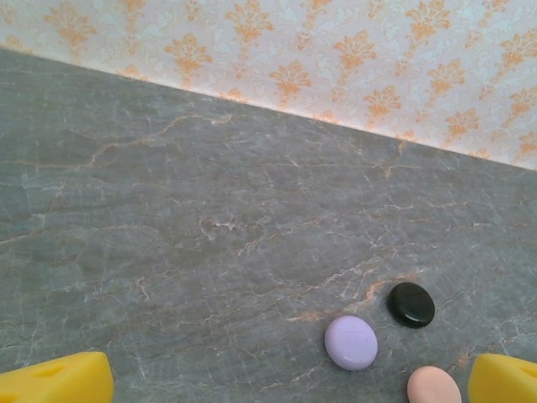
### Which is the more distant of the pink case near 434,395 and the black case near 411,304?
the black case

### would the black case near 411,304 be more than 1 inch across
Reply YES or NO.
YES

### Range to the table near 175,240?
37.0 centimetres

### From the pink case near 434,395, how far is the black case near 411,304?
8.7 centimetres

